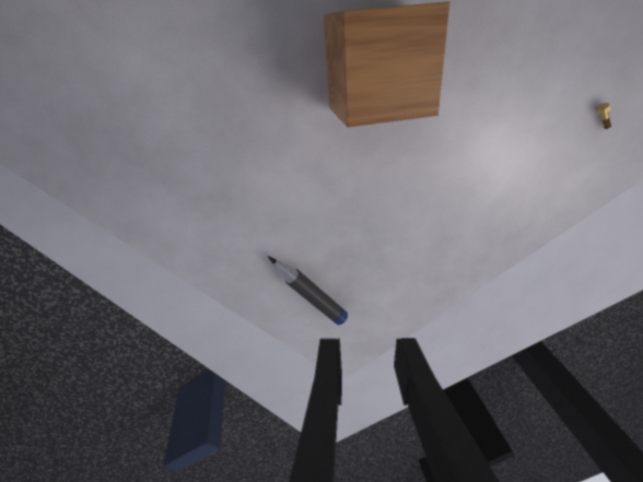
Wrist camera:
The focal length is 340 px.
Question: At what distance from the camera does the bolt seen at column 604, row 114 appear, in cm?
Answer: About 25.7 cm.

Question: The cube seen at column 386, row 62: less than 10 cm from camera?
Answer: no

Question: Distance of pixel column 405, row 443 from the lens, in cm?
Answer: Depth: 222.2 cm.

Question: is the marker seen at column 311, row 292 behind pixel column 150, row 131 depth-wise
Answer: yes

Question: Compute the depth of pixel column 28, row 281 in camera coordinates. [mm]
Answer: Somewhere near 1165 mm.

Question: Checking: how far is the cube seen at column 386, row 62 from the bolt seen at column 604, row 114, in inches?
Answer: 7.9 in

